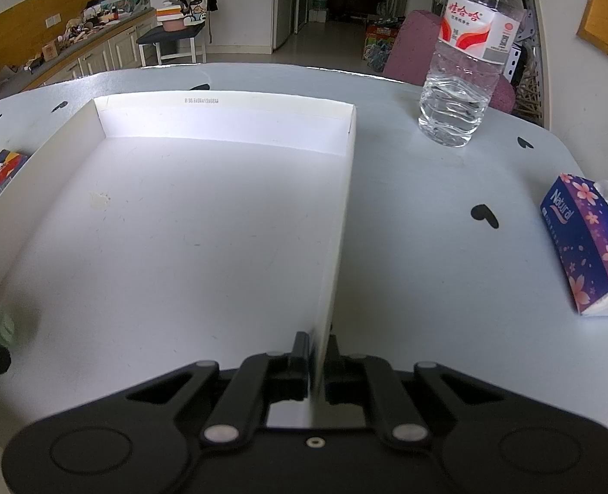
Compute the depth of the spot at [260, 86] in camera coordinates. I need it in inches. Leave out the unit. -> 13.7
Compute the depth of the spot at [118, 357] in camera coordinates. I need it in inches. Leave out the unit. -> 6.0
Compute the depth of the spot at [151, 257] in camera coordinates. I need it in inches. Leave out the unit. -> 7.6
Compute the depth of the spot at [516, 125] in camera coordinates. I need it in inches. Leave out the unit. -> 13.7
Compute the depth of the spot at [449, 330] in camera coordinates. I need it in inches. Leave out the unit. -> 6.8
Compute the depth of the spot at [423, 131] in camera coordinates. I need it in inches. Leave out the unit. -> 11.9
